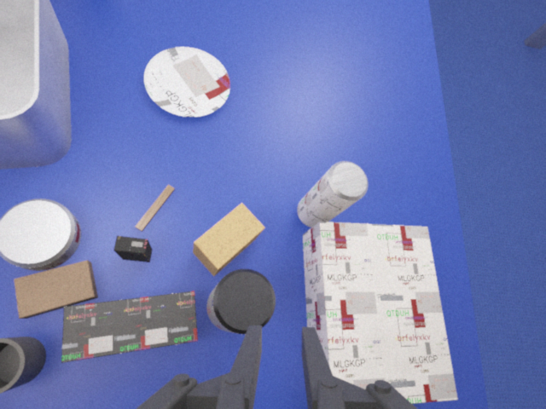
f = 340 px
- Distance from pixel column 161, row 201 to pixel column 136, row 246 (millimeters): 98
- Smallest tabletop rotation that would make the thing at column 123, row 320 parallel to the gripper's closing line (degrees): 10
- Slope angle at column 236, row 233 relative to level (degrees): 0
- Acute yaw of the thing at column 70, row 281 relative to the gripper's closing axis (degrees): 20
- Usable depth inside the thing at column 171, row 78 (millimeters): 8
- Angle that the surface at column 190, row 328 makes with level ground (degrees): 0
